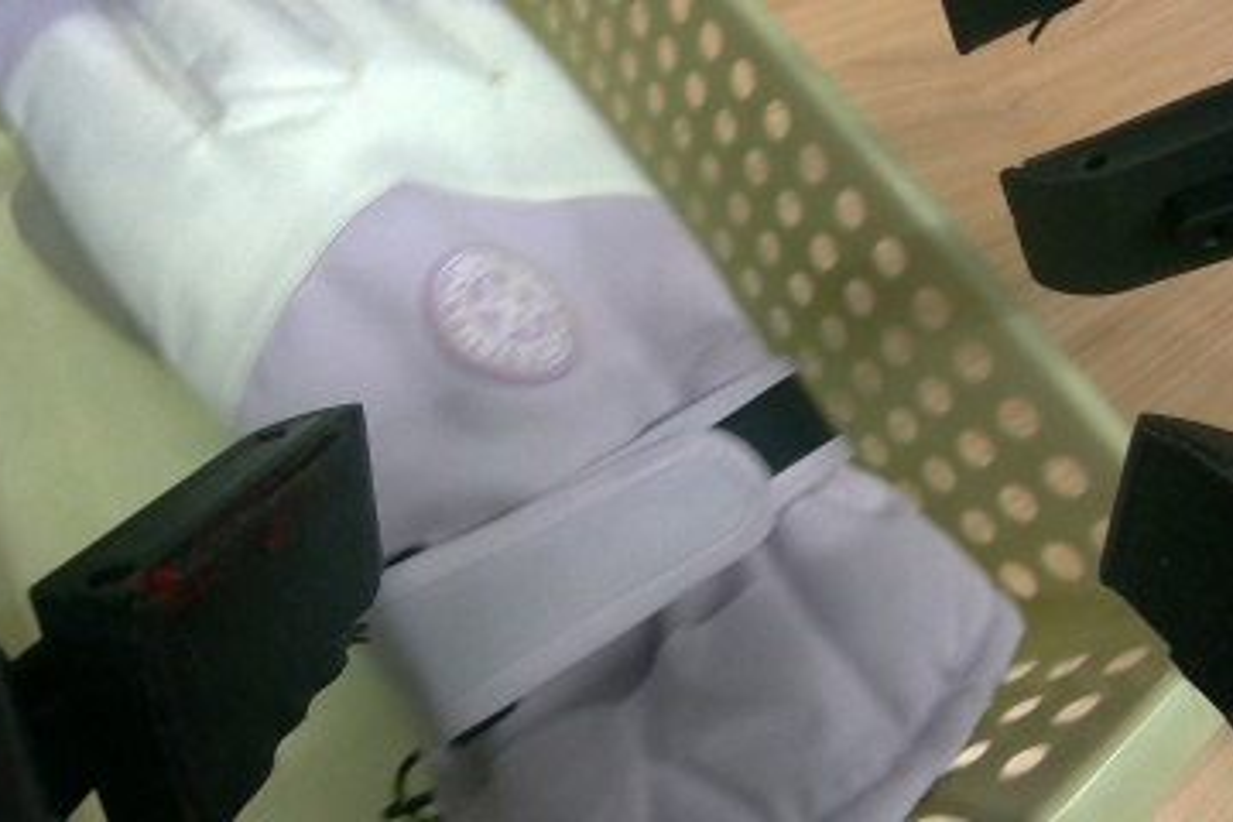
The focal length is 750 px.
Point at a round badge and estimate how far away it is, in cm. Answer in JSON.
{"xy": [501, 316], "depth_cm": 13.7}
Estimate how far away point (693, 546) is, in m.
0.128
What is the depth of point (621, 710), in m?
0.130
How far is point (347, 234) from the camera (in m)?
0.134
